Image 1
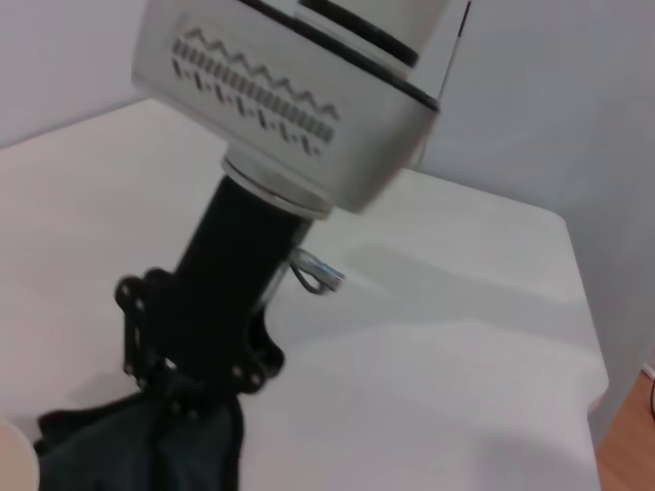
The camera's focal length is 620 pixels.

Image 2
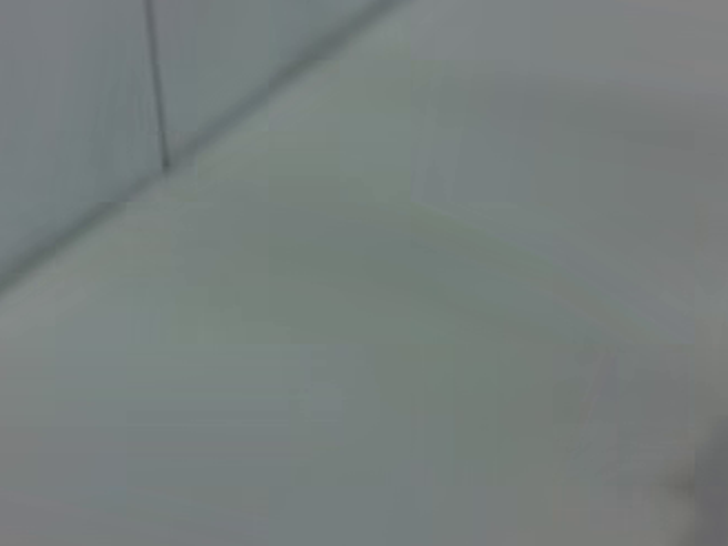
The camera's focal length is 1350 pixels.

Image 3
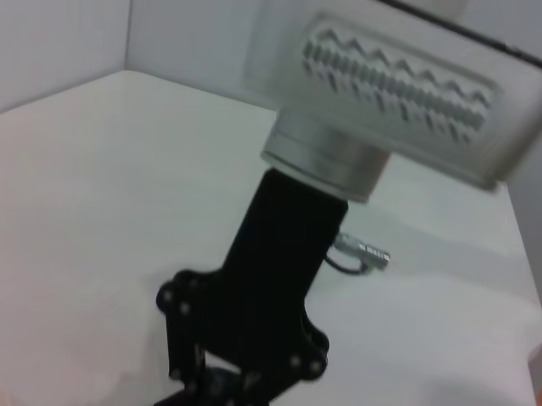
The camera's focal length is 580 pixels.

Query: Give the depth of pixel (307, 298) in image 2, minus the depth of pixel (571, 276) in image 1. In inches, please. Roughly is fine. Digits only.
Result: -5
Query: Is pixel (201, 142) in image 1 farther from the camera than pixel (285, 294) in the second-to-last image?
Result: Yes.
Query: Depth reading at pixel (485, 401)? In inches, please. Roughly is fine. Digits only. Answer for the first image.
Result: 17
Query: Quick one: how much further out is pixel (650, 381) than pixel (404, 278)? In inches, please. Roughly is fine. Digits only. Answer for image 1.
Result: 38
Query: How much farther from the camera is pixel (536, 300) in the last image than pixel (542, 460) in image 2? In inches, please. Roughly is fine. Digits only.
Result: 4
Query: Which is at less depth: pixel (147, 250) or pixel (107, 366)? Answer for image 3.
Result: pixel (107, 366)
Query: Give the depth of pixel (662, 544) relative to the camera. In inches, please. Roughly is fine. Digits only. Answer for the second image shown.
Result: 16
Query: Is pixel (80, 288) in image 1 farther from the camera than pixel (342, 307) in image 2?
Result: No.
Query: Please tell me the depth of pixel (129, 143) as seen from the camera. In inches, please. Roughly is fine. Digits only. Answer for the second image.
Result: 24
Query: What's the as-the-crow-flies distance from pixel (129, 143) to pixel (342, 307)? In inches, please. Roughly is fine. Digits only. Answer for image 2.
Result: 5
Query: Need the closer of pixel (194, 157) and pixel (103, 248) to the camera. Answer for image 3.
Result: pixel (103, 248)
